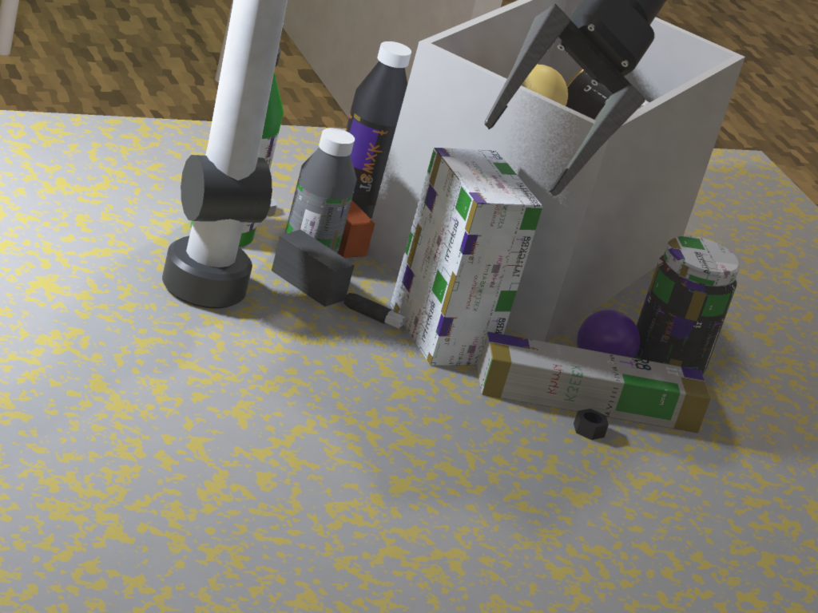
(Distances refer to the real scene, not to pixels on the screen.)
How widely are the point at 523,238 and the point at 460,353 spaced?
0.397 feet

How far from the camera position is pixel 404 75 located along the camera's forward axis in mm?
2105

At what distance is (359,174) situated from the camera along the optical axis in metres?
2.132

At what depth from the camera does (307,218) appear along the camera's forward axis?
79.35 inches

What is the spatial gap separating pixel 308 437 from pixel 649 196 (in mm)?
482

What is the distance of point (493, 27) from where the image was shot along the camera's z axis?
2101 mm

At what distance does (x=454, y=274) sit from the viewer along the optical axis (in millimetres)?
1902

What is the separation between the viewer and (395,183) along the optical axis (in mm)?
2051

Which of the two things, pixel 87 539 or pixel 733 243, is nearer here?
pixel 87 539

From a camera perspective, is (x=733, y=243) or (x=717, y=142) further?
(x=717, y=142)

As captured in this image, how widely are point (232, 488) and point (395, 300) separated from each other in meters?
0.356

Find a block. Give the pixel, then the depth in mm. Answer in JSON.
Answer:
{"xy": [312, 267], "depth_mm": 1985}

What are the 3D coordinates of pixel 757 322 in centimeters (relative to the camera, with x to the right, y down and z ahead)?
(34.1, 1.5, 217.0)

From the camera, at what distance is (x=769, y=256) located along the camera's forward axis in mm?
2308

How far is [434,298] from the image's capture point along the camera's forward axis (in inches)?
76.17

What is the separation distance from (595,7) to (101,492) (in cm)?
51.7

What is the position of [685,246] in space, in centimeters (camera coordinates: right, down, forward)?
(25.0, -5.4, 200.4)

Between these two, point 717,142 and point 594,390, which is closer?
point 594,390
